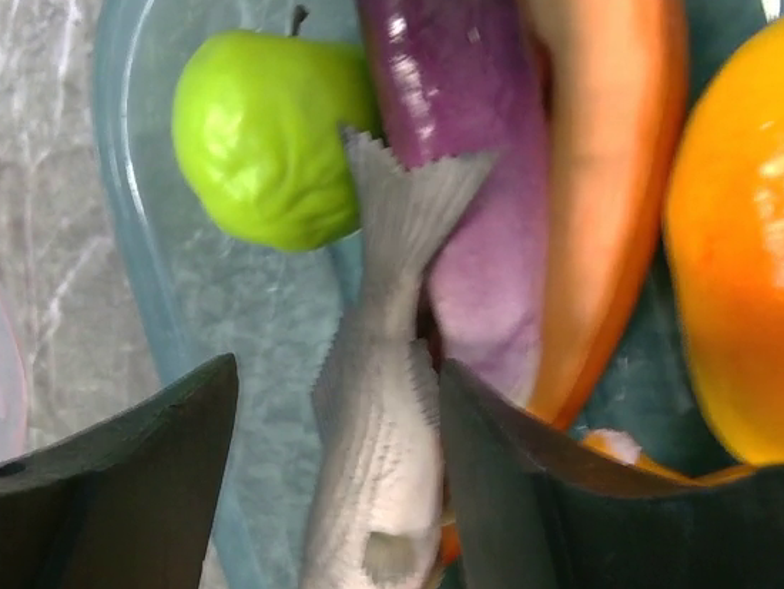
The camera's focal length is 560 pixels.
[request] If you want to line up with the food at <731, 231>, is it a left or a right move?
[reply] Right
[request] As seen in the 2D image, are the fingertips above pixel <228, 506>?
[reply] Yes
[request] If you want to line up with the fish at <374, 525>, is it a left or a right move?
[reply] Right
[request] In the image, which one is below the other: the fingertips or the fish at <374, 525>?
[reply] The fish at <374, 525>
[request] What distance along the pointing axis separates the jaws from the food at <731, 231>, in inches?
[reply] Approximately 0.7 in
